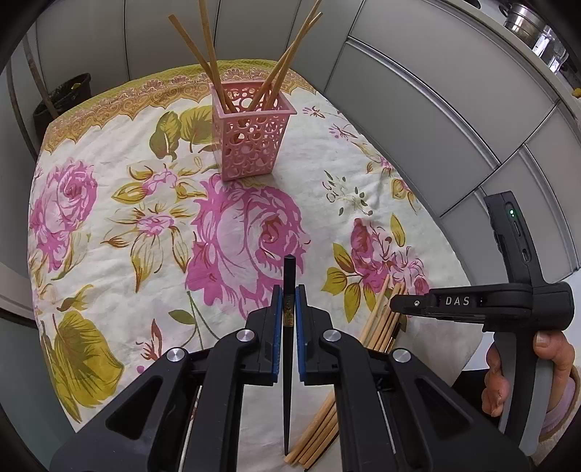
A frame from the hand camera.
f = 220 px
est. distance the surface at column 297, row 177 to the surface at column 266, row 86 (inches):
4.9
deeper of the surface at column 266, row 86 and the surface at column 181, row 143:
surface at column 181, row 143
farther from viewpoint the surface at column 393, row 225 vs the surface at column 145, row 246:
surface at column 393, row 225
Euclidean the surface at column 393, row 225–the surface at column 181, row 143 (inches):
12.6
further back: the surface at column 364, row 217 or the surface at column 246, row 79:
surface at column 246, row 79
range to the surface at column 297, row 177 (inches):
11.4
